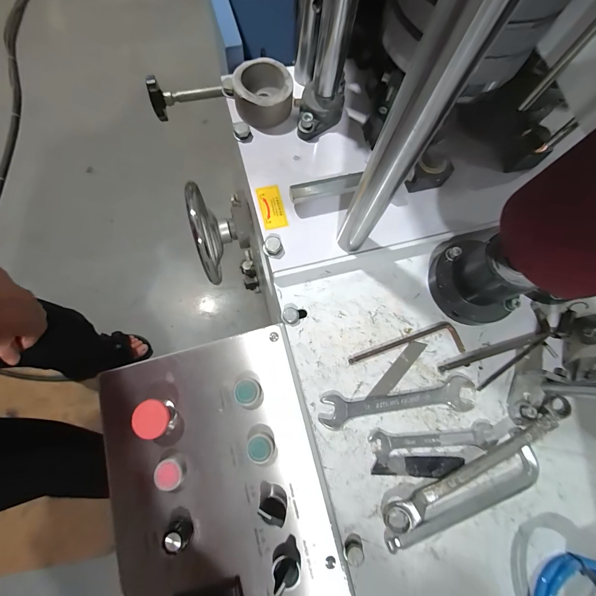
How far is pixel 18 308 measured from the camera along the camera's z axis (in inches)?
16.21

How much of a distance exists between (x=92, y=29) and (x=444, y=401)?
1956 mm

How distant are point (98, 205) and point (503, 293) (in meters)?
1.352

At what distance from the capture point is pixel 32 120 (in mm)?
1179

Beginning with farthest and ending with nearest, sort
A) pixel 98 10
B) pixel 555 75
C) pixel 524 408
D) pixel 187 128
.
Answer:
pixel 98 10
pixel 187 128
pixel 524 408
pixel 555 75

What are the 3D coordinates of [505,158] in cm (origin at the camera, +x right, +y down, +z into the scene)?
(28.5, -19.2, 42.7)

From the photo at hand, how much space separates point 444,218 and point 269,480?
38.6cm

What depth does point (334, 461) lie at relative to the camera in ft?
1.093

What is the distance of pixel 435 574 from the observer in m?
0.314

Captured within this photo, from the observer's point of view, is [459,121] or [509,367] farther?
[459,121]

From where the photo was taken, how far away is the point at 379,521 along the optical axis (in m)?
0.321

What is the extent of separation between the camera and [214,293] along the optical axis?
1.093 m

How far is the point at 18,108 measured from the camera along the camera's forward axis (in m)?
1.178

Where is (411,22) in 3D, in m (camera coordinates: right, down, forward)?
(0.096, -0.234, 0.262)

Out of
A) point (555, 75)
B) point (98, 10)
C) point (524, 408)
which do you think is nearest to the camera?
point (555, 75)

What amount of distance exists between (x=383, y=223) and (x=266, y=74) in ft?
0.837

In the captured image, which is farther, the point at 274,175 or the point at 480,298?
the point at 274,175

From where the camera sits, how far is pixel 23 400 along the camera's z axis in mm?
908

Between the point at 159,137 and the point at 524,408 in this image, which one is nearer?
the point at 524,408

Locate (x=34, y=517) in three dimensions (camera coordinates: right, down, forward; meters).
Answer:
(-0.732, 0.611, 0.863)

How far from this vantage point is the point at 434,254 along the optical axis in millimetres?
408

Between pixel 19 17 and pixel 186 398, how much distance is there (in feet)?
6.369

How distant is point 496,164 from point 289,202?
0.298 m
